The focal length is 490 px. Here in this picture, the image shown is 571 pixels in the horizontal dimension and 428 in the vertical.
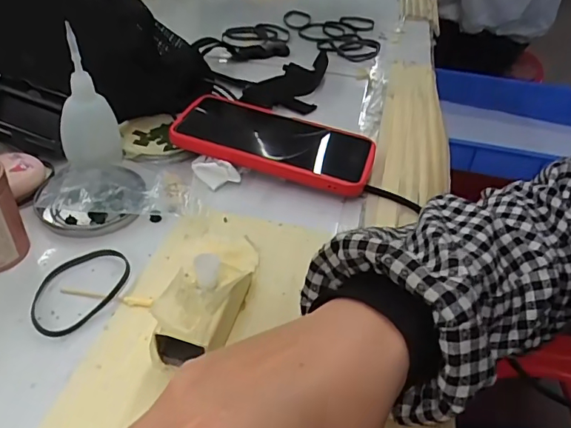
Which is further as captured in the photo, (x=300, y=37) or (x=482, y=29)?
(x=482, y=29)

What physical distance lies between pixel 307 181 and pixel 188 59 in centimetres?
19.2

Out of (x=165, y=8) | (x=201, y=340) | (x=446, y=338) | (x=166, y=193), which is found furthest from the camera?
(x=165, y=8)

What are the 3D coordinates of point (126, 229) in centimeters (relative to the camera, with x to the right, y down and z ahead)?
(-11.5, 1.1, 35.1)

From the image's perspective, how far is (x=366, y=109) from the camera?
1.761 feet

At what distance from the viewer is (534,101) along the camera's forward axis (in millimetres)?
1258

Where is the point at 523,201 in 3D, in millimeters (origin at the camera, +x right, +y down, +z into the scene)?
(152, -8, 320)

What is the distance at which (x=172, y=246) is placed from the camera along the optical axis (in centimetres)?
33.8

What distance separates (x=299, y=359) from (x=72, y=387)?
0.14 metres

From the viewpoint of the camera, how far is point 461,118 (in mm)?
1272

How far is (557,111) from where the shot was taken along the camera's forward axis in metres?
1.26

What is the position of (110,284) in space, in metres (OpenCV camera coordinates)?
(-0.111, 0.045, 0.310)

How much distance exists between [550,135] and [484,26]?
32.6 cm

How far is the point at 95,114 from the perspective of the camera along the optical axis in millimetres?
385

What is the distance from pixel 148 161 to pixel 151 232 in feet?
0.30

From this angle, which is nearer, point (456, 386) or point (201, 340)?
point (456, 386)

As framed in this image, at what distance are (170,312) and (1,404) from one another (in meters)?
0.10

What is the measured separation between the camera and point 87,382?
0.853 ft

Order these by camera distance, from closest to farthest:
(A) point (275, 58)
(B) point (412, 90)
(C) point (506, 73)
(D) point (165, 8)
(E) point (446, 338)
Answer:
(E) point (446, 338)
(B) point (412, 90)
(A) point (275, 58)
(D) point (165, 8)
(C) point (506, 73)

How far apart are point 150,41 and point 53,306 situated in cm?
27.6

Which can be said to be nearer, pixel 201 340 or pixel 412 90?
pixel 201 340

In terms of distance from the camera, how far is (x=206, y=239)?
305 millimetres

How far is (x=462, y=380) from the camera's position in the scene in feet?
0.65
